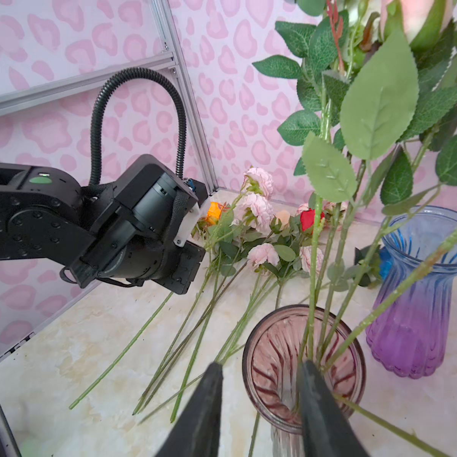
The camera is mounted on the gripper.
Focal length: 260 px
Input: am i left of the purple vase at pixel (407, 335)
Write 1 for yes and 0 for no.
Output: 1
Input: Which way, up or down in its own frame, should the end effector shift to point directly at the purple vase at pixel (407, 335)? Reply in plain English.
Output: For pointing at the purple vase at pixel (407, 335), the required vertical shift in the gripper's own frame is down.
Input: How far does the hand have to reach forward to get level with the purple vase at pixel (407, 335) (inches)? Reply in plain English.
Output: The along-axis distance from the fingertips to the purple vase at pixel (407, 335) works out to 6.7 inches.
